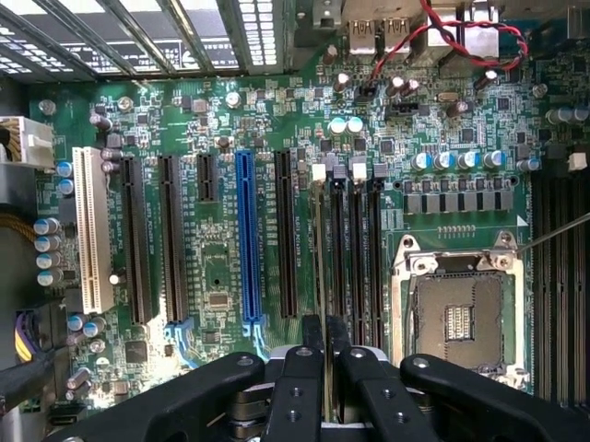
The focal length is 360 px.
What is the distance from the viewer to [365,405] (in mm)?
82

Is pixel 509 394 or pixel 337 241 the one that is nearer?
pixel 509 394

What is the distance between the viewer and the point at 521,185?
0.205m

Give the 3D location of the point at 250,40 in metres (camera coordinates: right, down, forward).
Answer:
(-0.019, -0.081, 0.157)

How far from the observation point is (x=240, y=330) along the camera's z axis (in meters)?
0.205

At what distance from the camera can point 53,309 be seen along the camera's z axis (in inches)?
7.42

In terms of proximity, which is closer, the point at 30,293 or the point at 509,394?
the point at 509,394

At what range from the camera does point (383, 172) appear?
183mm

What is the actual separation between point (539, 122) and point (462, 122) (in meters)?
0.045

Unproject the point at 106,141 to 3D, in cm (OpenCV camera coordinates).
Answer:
(-10.3, -4.6, 19.7)

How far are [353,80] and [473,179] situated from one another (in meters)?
0.087

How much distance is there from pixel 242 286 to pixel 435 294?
0.108 meters

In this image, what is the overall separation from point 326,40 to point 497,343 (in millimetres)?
196

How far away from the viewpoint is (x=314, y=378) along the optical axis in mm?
95

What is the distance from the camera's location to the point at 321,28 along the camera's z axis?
176 mm

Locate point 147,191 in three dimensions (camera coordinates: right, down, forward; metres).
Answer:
(-0.082, -0.019, 0.200)

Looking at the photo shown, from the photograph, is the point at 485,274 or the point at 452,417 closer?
the point at 452,417

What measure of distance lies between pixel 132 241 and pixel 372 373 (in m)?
0.147

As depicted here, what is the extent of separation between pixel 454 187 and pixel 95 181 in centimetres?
19.4

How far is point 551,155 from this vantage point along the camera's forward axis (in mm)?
199

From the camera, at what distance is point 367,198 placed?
201 mm
